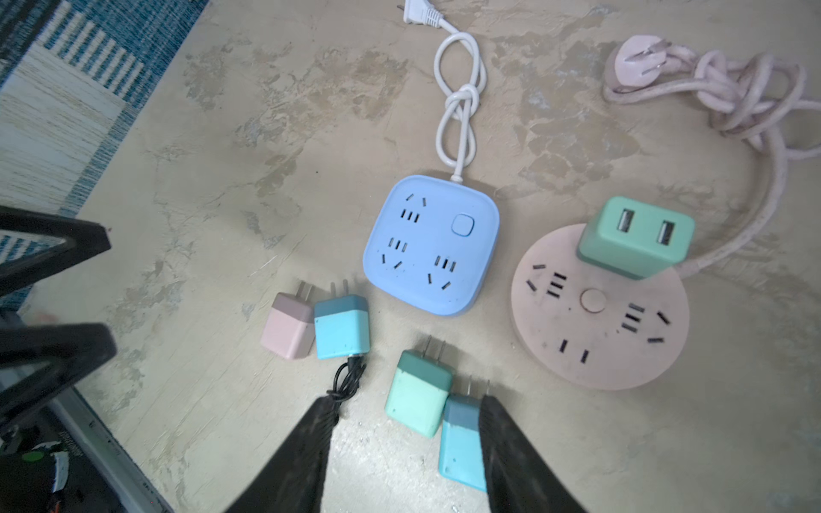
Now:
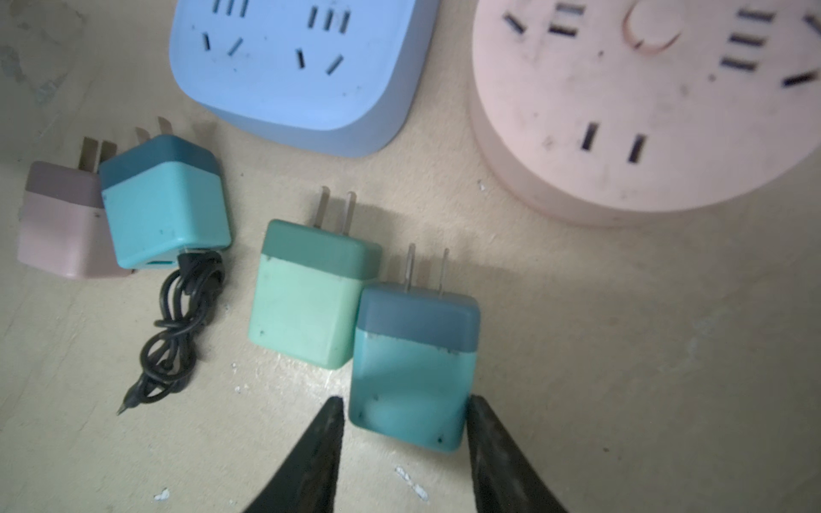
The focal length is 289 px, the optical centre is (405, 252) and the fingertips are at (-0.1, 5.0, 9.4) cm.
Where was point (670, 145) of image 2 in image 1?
[599, 358]
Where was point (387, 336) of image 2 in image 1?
[460, 426]
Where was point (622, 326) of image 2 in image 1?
[588, 442]
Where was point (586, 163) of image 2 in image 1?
[561, 358]
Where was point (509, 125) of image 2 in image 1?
[526, 332]
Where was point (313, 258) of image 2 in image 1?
[425, 376]
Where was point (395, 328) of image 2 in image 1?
[463, 423]
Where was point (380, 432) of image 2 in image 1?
[454, 479]
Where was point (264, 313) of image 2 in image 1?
[396, 400]
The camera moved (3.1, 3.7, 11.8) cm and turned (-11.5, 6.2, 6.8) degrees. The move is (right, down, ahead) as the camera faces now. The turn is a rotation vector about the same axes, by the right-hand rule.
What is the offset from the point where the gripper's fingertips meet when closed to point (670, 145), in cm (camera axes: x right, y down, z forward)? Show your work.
Same point in image 1: (599, 358)
Lens distortion: small, but non-square pixels can throw off triangulation
Depth by eye: about 7.9 cm
Right of the camera = (x - centre x) * depth / focal length = (670 - 405) * 7.9 / 289 = 7.2 cm
Down from the camera = (y - centre y) * depth / focal length = (145 - 252) * 7.9 / 289 = -2.9 cm
Offset = (right, down, depth) - fingertips = (7.2, -2.9, 7.9) - (-0.1, 5.0, 9.4) = (7.3, -7.9, -1.5) cm
Between the fingers? no
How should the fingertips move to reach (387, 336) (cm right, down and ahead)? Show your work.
Same point in image 1: (460, 426)
Lens distortion: small
With the camera's turn undone = (460, 426) rotated by (11.5, -6.2, -6.8) degrees = (439, 348)
Shift in x = 439 - 387 = 52 px
Pixels from centre = 439 - 405 = 34 px
Depth = (focal length * move right - pixels from centre * move ahead) / shift = (289 * 3.1 - 34 * 11.8) / 52 = (895.9 - 401.2) / 52 = 494.7 / 52 = 9.5 cm
Right of the camera: about -0.6 cm
Down from the camera: about 2.6 cm
Offset = (right, down, depth) - fingertips = (-0.6, 2.6, 9.5) - (-0.1, 5.0, 9.4) = (-0.5, -2.4, 0.1) cm
Between the fingers? no
